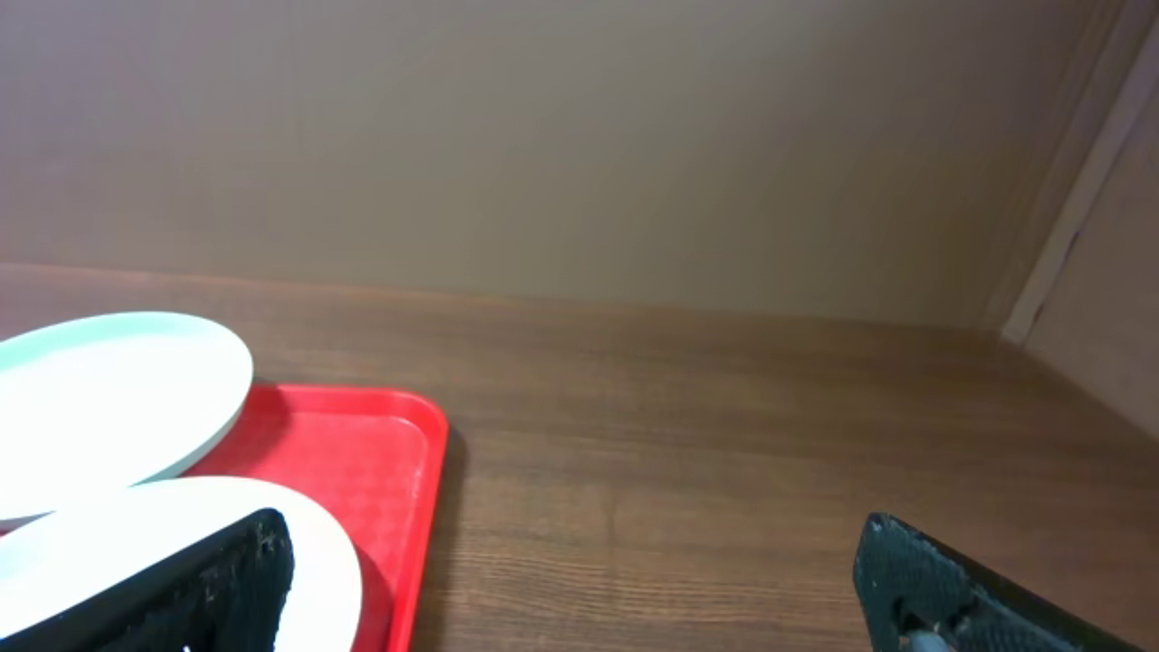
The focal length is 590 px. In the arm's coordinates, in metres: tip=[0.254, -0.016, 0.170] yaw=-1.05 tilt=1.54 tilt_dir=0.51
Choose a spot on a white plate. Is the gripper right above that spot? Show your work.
White plate: at (122, 383)
Going straight down, the gripper lands: below the picture
Offset right in the picture ≈ -0.297 m
Offset up in the picture ≈ 0.271 m
Picture right, in the arm's axes = (cos(yaw), sin(yaw)) = (cos(-1.05), sin(-1.05)) = (0.498, -0.867)
Picture up, in the arm's axes = (-sin(yaw), cos(yaw)) = (0.867, 0.498)
Move = offset right × picture right + offset up × picture up = -0.297 × (0.498, -0.867) + 0.271 × (0.867, 0.498) = (0.087, 0.392) m
Goal = tip + move = (0.254, -0.016) + (0.087, 0.392) = (0.341, 0.376) m
Length of the move = √(0.087² + 0.392²) = 0.402 m
Lined up (within 0.02 m)? 0.402 ≥ 0.02, so no
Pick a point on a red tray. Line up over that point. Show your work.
Red tray: at (344, 442)
Going straight down, the gripper lands: below the picture
Offset right in the picture ≈ -0.135 m
Offset up in the picture ≈ 0.243 m
Picture right, in the arm's axes = (cos(yaw), sin(yaw)) = (cos(-1.05), sin(-1.05)) = (0.498, -0.867)
Picture up, in the arm's axes = (-sin(yaw), cos(yaw)) = (0.867, 0.498)
Move = offset right × picture right + offset up × picture up = -0.135 × (0.498, -0.867) + 0.243 × (0.867, 0.498) = (0.143, 0.238) m
Goal = tip + move = (0.254, -0.016) + (0.143, 0.238) = (0.397, 0.222) m
Length of the move = √(0.143² + 0.238²) = 0.278 m
Lined up before moving (within 0.02 m)? 0.278 ≥ 0.02, so no
